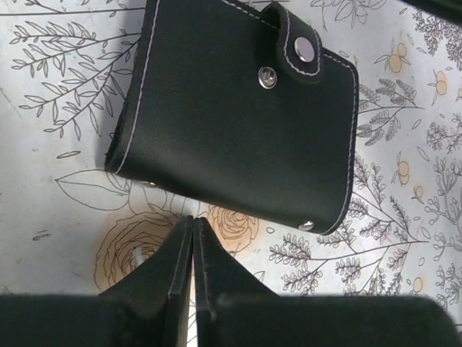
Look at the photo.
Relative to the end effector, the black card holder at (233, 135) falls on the right.
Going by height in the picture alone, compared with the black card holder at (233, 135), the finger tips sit lower.
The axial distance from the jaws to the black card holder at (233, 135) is 0.020 meters.
